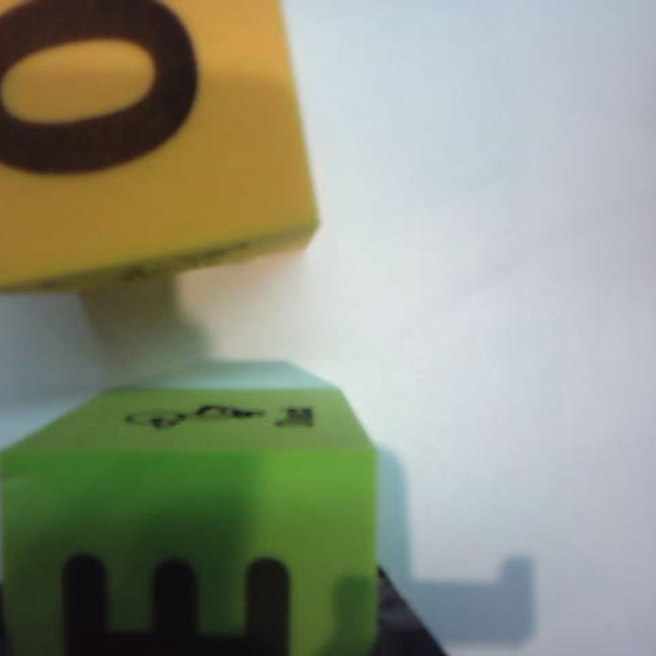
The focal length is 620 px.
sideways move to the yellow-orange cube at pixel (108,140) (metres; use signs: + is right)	-0.011
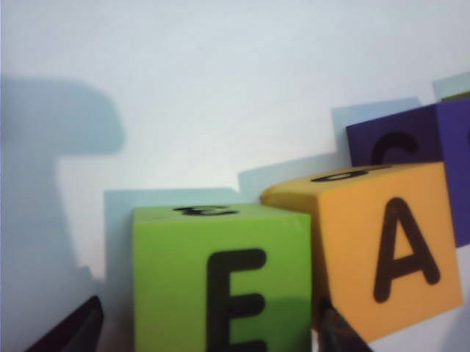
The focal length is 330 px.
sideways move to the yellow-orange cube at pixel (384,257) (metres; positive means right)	0.054
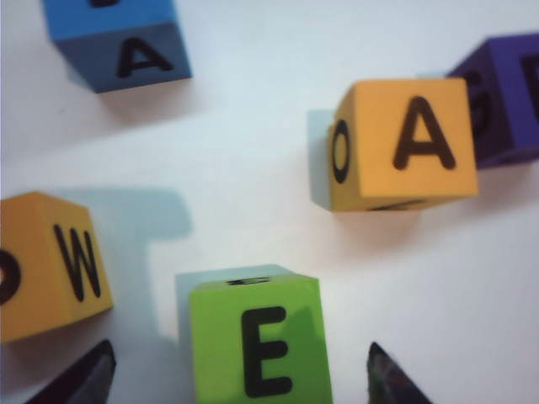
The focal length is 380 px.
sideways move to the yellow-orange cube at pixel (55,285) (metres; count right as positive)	-0.069
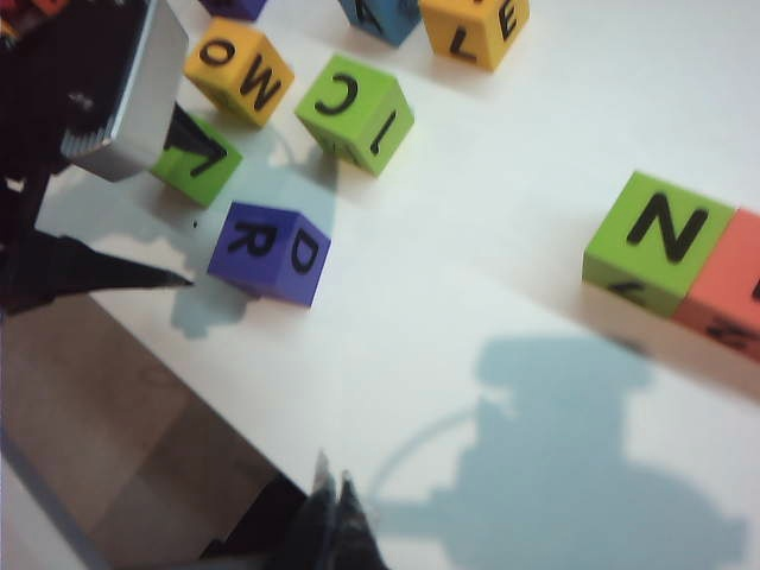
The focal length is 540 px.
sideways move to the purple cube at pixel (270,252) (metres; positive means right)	-0.066
